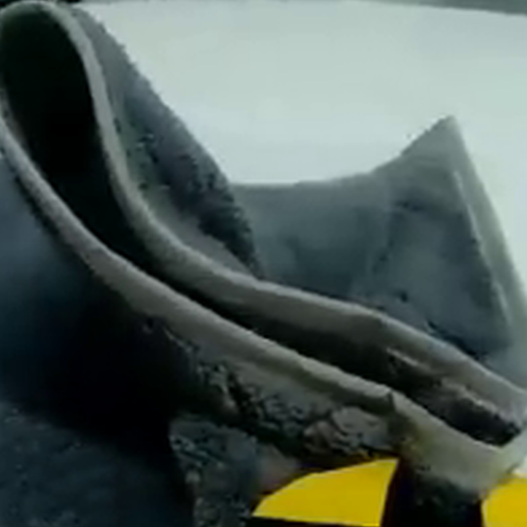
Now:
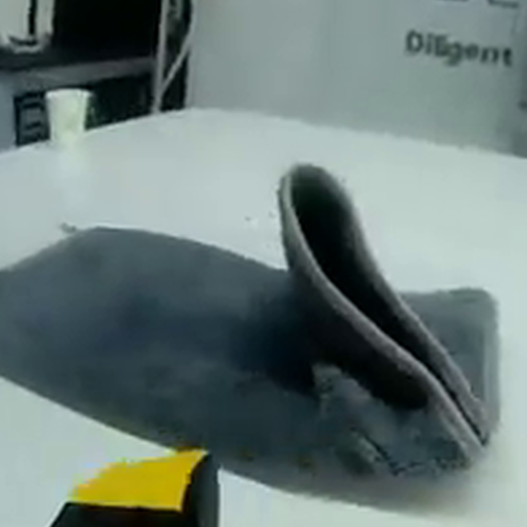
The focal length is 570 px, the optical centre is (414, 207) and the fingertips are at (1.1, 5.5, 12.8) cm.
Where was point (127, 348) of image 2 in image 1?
out of view
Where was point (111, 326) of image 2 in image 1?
out of view
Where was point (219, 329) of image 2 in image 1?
[20, 318]
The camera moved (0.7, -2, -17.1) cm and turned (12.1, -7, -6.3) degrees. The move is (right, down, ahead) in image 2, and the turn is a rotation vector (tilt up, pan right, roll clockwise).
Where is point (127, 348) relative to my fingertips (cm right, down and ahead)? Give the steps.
Match in image 1: out of view, so can't triangulate
Depth ≈ 28.0 cm
Right of the camera ≈ -15.9 cm
Down from the camera ≈ 7.8 cm
From the fingertips = (right, down, depth) - fingertips = (-15.9, 7.8, 28.0) - (1.1, 5.5, 12.8) = (-17.0, 2.3, 15.2) cm
Between the fingers? no
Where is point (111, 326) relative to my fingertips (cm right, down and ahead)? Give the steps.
Match in image 1: out of view, so can't triangulate
Depth ≈ 29.6 cm
Right of the camera ≈ -17.8 cm
Down from the camera ≈ 7.0 cm
From the fingertips = (right, down, depth) - fingertips = (-17.8, 7.0, 29.6) - (1.1, 5.5, 12.8) = (-18.9, 1.5, 16.8) cm
Between the fingers? no
